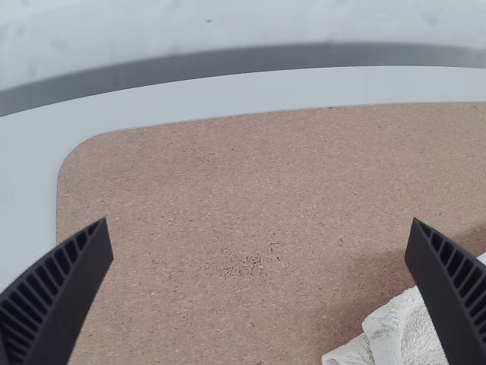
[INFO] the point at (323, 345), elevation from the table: 0 mm.
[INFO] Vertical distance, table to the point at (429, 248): 151 mm.
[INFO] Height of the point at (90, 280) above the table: 140 mm.
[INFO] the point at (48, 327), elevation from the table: 162 mm.
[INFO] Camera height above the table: 250 mm.
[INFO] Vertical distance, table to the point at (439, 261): 155 mm.
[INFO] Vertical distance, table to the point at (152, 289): 0 mm.
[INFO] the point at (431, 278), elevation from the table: 148 mm.
